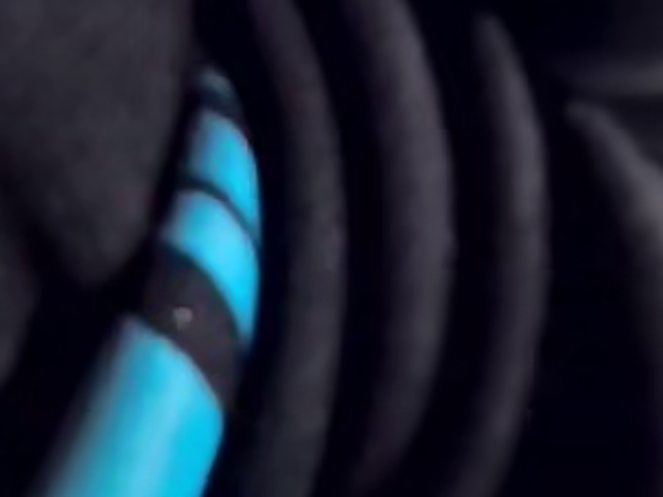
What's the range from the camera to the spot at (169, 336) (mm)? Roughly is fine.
Around 50 millimeters
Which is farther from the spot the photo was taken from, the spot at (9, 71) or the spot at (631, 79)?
The spot at (631, 79)
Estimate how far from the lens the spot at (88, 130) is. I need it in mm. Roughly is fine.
Around 50 millimeters
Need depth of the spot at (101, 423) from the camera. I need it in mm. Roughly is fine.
Around 47 millimeters
